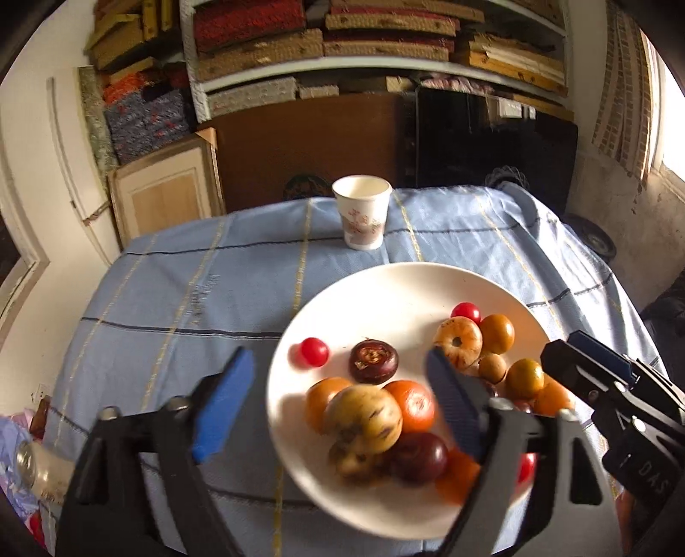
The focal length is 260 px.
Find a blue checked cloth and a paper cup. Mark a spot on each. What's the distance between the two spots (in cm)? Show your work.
Blue checked cloth: pixel (191, 292), depth ≈ 31.7 cm
Paper cup: pixel (372, 208), depth ≈ 31.0 cm
Difference across the image ≈ 26.1 cm
Depth difference = 31.7 − 31.0 = 0.7 cm
Total distance = √(difference across the image² + depth difference²) = √(26.1² + 0.7²) = 26.1 cm
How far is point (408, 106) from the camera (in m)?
0.897
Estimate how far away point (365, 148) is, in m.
1.018
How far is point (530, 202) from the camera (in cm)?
40.2
